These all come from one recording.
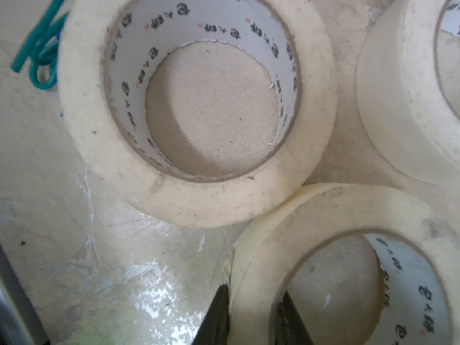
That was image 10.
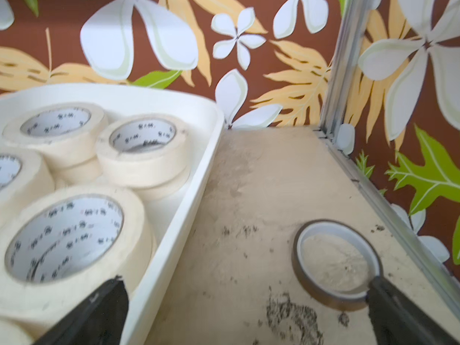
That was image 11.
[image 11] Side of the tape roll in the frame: left.
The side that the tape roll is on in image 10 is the left.
